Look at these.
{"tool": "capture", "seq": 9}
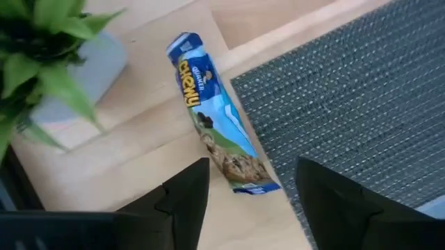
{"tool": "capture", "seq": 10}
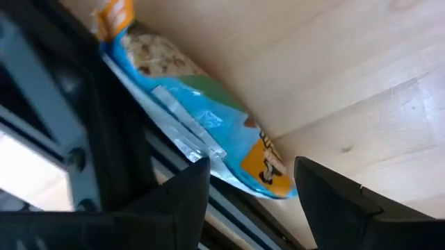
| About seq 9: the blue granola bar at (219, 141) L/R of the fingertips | Left |
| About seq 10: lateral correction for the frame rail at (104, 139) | Left: 5.6 centimeters |
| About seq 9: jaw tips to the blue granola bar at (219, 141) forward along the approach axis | 4.7 centimeters |
